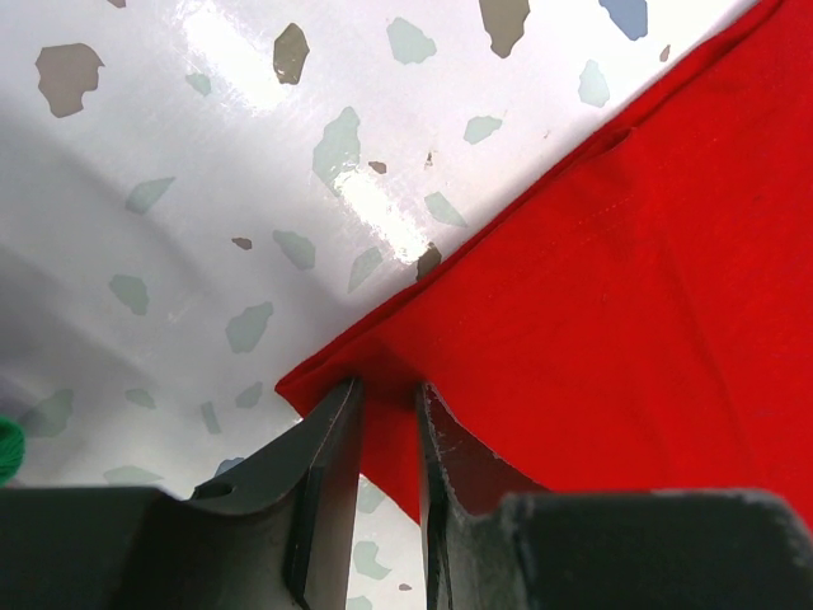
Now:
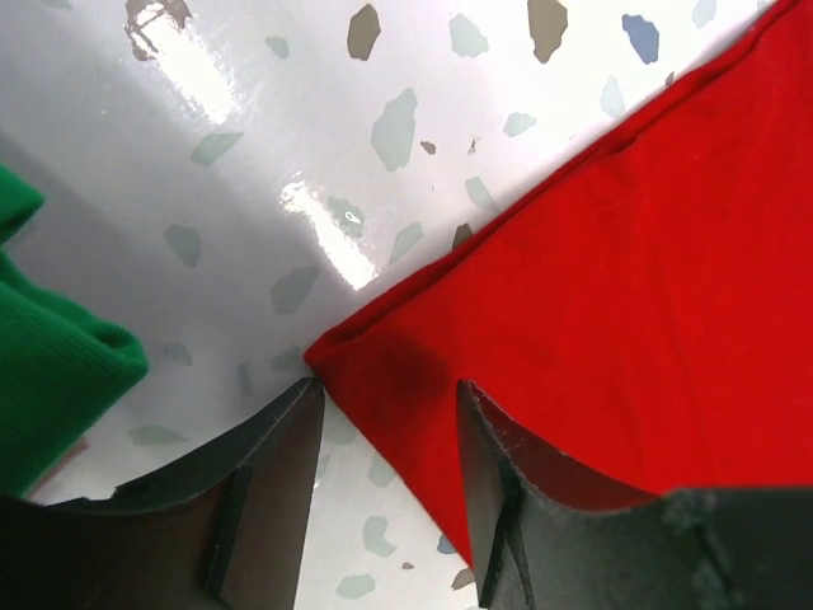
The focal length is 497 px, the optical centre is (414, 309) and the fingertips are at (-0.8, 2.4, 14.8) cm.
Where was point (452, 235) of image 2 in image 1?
[417, 258]
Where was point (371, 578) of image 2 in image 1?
[367, 600]
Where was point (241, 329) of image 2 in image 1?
[201, 370]
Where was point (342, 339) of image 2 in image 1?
[308, 369]
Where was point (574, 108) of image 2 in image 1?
[548, 102]
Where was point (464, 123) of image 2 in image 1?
[416, 136]
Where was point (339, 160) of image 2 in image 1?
[280, 192]
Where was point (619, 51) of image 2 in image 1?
[597, 30]
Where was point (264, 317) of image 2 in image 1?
[223, 356]
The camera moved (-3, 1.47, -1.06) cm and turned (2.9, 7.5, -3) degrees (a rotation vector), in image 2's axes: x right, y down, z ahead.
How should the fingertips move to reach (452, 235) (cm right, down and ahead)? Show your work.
In image 1: (417, 258)
Lens distortion: small
Without the rotation = (417, 258) rotated by (-2.9, -7.5, 3) degrees = (354, 282)
Parallax in x = 354 − 452 = -98 px
Pixels from centre = 354 − 414 = -60 px
Depth = (focal length × move right − pixels from centre × move ahead) ÷ parallax = (497 × (-3) − (-60) × (-1.06)) ÷ (-98) = (-1491 − 63.6) ÷ (-98) = -1554.6 ÷ (-98) = 15.9 cm
Right of the camera = (x − centre x) × depth ÷ focal length = (452 − 414) × 15.9 ÷ 497 = 1.2 cm
Down from the camera = (y − centre y) × depth ÷ focal length = (235 − 309) × 15.9 ÷ 497 = -2.4 cm
From the fingertips = (right, down, depth) − fingertips = (1.2, -2.4, 15.9) − (-0.8, 2.4, 14.8) = (2.0, -4.8, 1.1) cm
If I closed now, would that point be between the fingertips? no
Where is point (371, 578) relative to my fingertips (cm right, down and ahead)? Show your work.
In image 1: (367, 600)
Lens distortion: small
Without the rotation = (367, 600) rotated by (-2.9, -7.5, 3) degrees = (281, 638)
Parallax in x = 281 − 371 = -90 px
Pixels from centre = 281 − 414 = -133 px
Depth = (focal length × move right − pixels from centre × move ahead) ÷ parallax = (497 × (-3) − (-133) × (-1.06)) ÷ (-90) = (-1491 − 140.98) ÷ (-90) = -1631.98 ÷ (-90) = 18.1 cm
Right of the camera = (x − centre x) × depth ÷ focal length = (371 − 414) × 18.1 ÷ 497 = -1.6 cm
Down from the camera = (y − centre y) × depth ÷ focal length = (578 − 309) × 18.1 ÷ 497 = 9.8 cm
From the fingertips = (right, down, depth) − fingertips = (-1.6, 9.8, 18.1) − (-0.8, 2.4, 14.8) = (-0.8, 7.4, 3.3) cm
If I closed now, would that point be between the fingertips? no
